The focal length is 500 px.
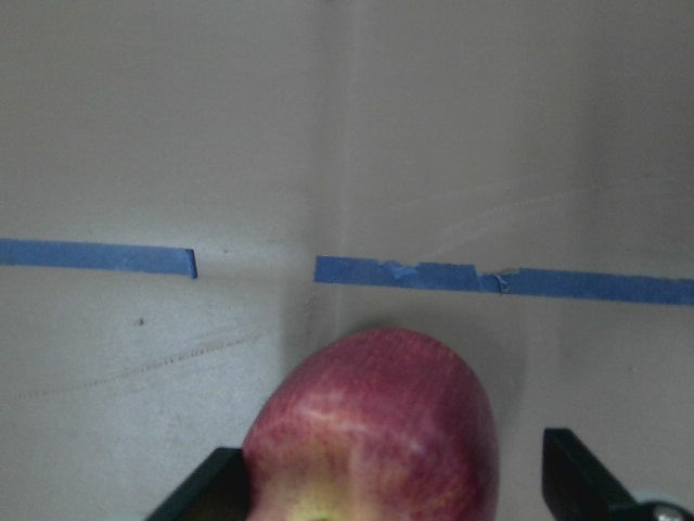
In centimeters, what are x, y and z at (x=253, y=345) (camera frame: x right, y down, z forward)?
(-3.7, 3.2, 19.2)

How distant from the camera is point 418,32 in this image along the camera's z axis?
185 mm

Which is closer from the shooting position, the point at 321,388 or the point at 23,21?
the point at 321,388

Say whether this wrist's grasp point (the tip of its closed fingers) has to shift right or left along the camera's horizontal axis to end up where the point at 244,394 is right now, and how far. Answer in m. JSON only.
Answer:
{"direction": "left", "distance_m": 0.052}

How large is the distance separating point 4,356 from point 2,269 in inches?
1.34

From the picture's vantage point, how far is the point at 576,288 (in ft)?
0.612

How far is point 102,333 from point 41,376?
0.030m

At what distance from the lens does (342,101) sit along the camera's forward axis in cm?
18.7

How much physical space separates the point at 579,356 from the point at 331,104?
0.131 metres

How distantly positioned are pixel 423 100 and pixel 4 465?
216 mm

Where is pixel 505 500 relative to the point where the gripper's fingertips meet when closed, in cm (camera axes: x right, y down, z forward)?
(4.8, 3.4, 3.1)

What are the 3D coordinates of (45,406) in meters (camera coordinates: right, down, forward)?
(-0.119, 0.057, 0.196)

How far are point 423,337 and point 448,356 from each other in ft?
0.036

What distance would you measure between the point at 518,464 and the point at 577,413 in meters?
0.029

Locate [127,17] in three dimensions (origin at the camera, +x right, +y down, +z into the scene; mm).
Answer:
(-83, -91, 188)

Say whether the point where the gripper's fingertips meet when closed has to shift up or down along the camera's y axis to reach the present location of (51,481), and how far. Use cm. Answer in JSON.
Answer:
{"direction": "down", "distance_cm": 2.9}

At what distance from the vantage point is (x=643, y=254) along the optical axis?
0.185 metres

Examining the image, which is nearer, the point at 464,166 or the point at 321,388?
the point at 321,388

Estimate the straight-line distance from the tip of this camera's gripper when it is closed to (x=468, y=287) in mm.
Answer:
64

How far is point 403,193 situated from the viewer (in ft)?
0.614

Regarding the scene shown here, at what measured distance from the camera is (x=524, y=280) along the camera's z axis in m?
0.187

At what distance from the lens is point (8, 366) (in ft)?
0.644

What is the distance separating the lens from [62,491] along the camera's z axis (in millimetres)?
198

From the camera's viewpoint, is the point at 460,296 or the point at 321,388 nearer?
the point at 321,388

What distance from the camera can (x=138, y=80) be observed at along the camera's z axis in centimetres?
18.9
